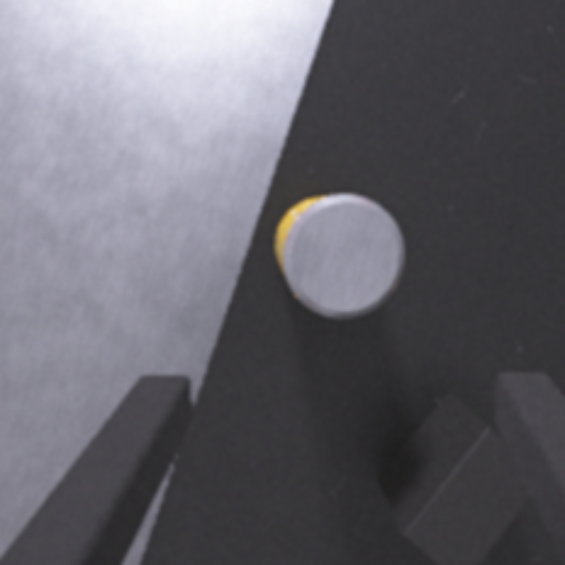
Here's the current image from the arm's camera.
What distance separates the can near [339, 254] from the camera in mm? 334
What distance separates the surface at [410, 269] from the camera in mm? 460
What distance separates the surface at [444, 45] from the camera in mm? 441
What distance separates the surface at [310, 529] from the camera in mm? 480
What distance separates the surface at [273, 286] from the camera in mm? 458
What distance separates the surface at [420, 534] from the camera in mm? 399
